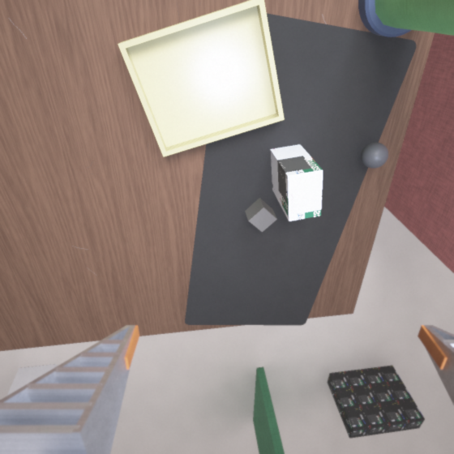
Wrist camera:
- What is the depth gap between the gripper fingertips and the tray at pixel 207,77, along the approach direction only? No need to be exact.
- 378mm
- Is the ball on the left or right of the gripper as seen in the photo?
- Right
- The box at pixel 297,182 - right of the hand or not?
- Yes
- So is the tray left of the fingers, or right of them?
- Left
